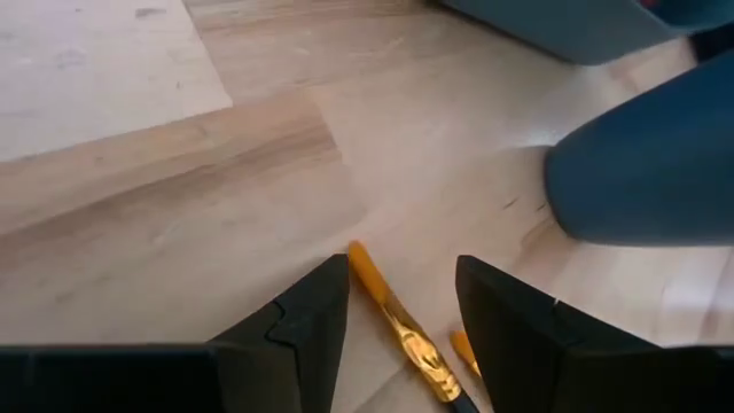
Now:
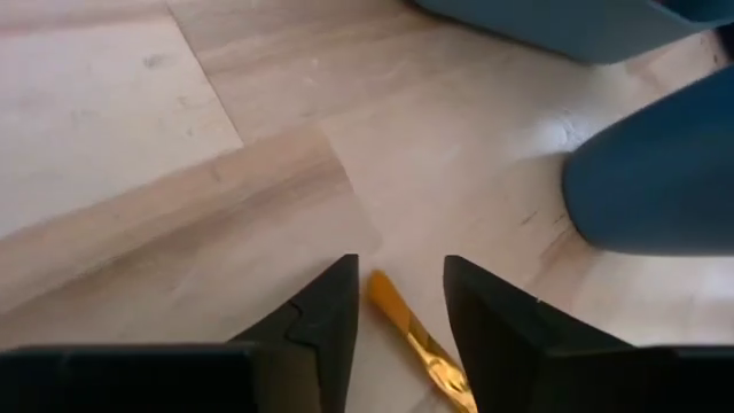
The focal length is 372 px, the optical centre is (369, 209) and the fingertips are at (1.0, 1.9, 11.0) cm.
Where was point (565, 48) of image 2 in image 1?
[555, 46]
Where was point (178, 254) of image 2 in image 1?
[162, 203]
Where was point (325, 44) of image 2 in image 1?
[320, 15]
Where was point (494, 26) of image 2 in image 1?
[487, 17]
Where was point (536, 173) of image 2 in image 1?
[518, 164]
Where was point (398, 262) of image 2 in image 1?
[380, 235]
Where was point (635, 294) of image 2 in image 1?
[611, 284]
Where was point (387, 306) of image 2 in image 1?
[364, 277]
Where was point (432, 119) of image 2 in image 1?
[423, 101]
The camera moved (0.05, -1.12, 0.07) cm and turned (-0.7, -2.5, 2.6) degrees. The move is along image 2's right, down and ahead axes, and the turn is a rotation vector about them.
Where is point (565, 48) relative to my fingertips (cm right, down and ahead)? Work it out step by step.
Match in image 1: (555, 46)
Lens distortion: small
Without the rotation = (555, 46) rotated by (0.7, 2.5, -2.6) degrees = (569, 28)
Parallax in y = 28 − 48 = -20 px
Pixels from centre = 28 − 209 = -181 px
Depth = (focal length × move down − pixels from centre × move ahead) / parallax = (372 × (-1.12) − (-181) × 0.07) / (-20) = (-416.64 − (-12.67)) / (-20) = -403.97 / (-20) = 20.2 cm
Right of the camera ≈ 10.8 cm
Down from the camera ≈ -8.8 cm
From the fingertips = (right, down, depth) − fingertips = (10.8, -8.8, 20.2) − (1.0, 1.9, 11.0) = (9.8, -10.7, 9.2) cm
Between the fingers? no
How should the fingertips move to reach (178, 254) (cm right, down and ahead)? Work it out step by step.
Match in image 1: (162, 203)
Lens distortion: small
Without the rotation = (162, 203) rotated by (0.7, 2.5, -2.6) degrees = (183, 207)
Parallax in y = 207 − 254 = -47 px
Pixels from centre = 207 − 209 = -2 px
Depth = (focal length × move down − pixels from centre × move ahead) / parallax = (372 × (-1.12) − (-2) × 0.07) / (-47) = (-416.64 − (-0.14)) / (-47) = -416.5 / (-47) = 8.9 cm
Right of the camera = (x − centre x) × depth / focal length = (178 − 369) × 8.9 / 372 = -4.6 cm
Down from the camera = (y − centre y) × depth / focal length = (254 − 209) × 8.9 / 372 = 1.1 cm
From the fingertips = (right, down, depth) − fingertips = (-4.6, 1.1, 8.9) − (1.0, 1.9, 11.0) = (-5.6, -0.8, -2.1) cm
Between the fingers? no
